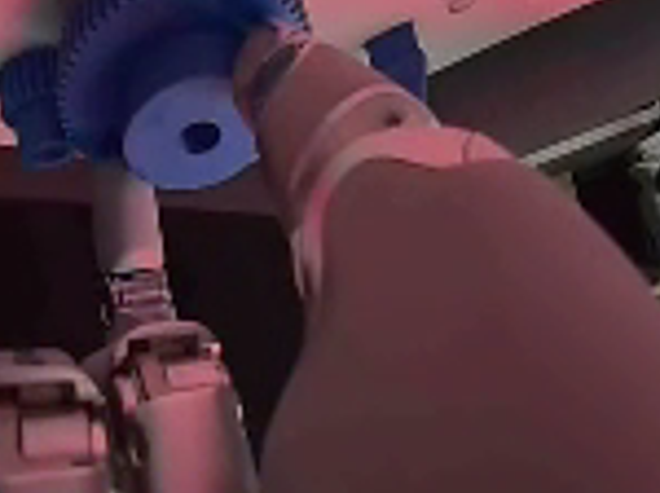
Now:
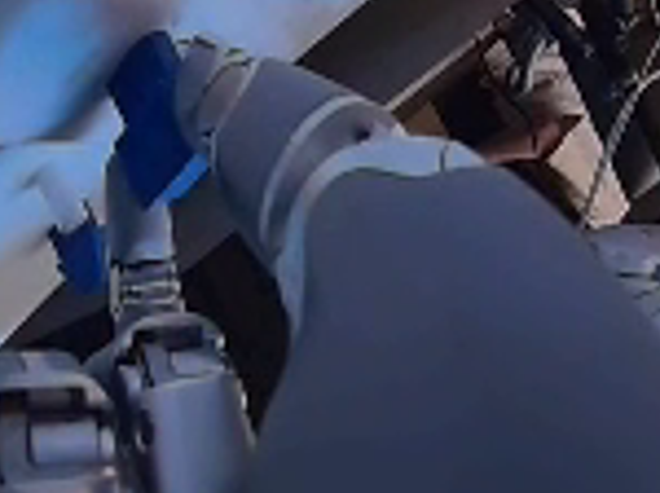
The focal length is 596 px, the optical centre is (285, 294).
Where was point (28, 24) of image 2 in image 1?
out of view
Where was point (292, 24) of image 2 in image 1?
out of view
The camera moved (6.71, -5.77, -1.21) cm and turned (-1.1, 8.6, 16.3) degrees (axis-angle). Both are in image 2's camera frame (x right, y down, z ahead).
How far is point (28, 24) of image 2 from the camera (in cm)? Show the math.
In image 1: out of view, so can't triangulate
Depth ≈ 8.9 cm
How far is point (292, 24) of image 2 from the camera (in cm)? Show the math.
In image 1: out of view, so can't triangulate
Depth ≈ 18.5 cm
